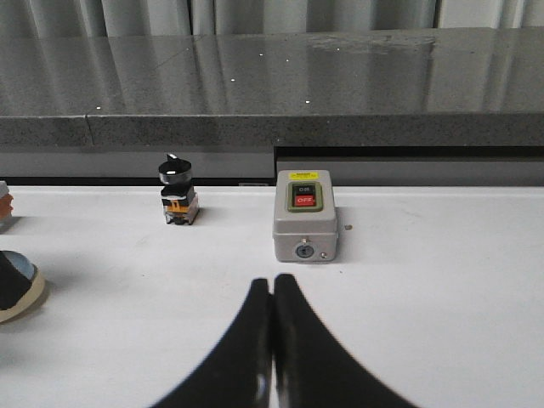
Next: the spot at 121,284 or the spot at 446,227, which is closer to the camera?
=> The spot at 121,284.
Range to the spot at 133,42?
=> 93.4 centimeters.
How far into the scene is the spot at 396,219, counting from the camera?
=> 45.3 centimeters.
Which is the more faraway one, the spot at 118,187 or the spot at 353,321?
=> The spot at 118,187.
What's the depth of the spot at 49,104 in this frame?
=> 54.2 centimeters.
